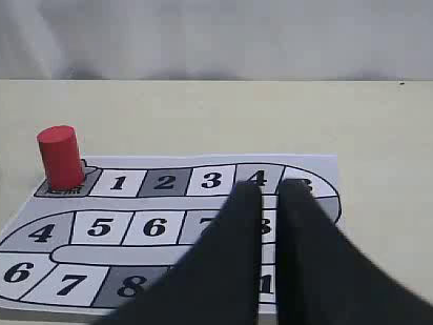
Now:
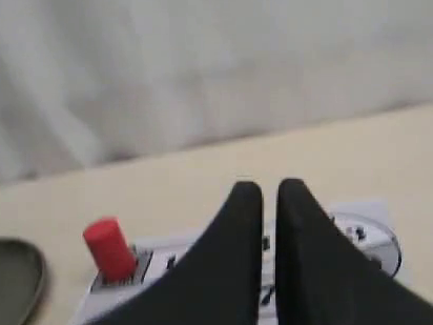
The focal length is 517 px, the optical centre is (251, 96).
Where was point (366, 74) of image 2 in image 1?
[342, 39]
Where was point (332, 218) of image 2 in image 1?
[283, 168]
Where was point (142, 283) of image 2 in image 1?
[87, 196]
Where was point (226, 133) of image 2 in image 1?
[195, 70]
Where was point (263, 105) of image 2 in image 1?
[236, 50]
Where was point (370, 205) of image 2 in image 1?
[321, 162]
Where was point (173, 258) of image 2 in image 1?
[123, 179]
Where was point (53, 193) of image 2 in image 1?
[9, 96]
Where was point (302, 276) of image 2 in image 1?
on the gripper
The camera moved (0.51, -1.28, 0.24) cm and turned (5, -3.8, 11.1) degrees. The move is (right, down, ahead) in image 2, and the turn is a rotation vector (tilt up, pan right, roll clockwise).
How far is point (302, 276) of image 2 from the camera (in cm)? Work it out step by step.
Same point in image 1: it moves with the camera, so can't triangulate
Estimated depth ~ 7.6 cm
